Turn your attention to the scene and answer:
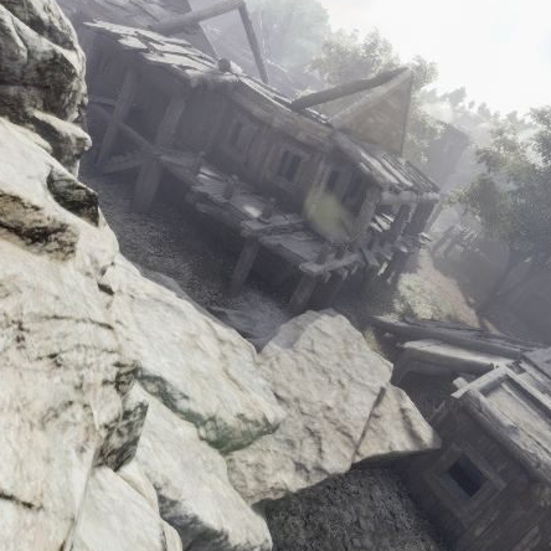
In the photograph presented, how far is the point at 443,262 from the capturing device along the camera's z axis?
30613 mm

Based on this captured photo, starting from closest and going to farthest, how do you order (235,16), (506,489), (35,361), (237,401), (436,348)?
(35,361) < (237,401) < (506,489) < (436,348) < (235,16)

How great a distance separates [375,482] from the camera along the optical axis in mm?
9267

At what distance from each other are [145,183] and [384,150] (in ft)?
32.1

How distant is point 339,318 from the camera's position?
11488 millimetres

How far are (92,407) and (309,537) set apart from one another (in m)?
6.70

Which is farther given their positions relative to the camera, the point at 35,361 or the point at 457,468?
the point at 457,468

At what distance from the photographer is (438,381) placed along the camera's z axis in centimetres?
1430

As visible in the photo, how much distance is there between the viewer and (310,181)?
13.2 m

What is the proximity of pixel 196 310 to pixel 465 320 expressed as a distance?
61.4 feet

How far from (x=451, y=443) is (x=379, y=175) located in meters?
7.67

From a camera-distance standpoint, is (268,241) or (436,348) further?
(436,348)

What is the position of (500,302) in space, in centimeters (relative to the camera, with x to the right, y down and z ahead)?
(1760, 203, 2986)

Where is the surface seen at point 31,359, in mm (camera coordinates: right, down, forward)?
(-1240, 423, 2145)

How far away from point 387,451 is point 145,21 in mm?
18436

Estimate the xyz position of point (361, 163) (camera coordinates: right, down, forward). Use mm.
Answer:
(2742, -3549, 12187)

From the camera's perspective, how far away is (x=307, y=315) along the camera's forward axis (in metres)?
10.4

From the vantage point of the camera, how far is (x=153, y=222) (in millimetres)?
14276

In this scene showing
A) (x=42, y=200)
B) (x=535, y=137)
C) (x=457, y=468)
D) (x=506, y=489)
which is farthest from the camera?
(x=535, y=137)

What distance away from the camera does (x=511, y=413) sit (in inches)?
353

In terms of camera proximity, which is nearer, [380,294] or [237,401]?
[237,401]

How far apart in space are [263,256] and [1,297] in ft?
41.2

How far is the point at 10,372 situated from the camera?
6.52ft
